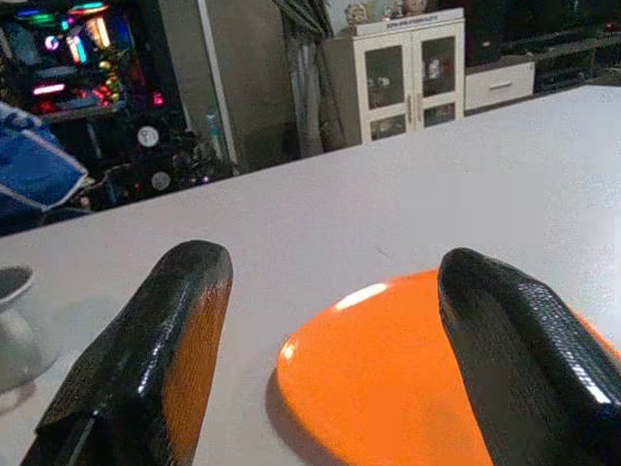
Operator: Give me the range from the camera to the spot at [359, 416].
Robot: 10.5 in
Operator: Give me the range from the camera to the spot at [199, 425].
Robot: 3.2 in
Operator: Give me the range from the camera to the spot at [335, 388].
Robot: 11.4 in
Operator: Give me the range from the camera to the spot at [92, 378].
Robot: 2.4 in
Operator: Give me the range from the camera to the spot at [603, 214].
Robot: 18.3 in
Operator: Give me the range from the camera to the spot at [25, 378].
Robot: 13.4 in
